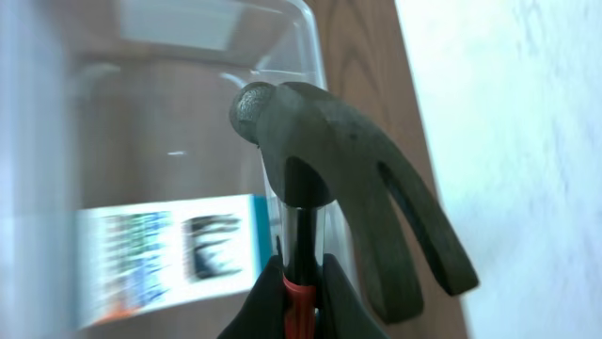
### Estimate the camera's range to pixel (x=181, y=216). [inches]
10.0 in

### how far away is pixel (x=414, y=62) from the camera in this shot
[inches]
16.5 in

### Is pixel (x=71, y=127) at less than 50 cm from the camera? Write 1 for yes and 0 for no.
1

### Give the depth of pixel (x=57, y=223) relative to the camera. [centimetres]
21.8 cm

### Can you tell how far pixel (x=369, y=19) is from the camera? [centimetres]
40.5 cm

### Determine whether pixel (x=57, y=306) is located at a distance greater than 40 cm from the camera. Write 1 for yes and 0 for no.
0

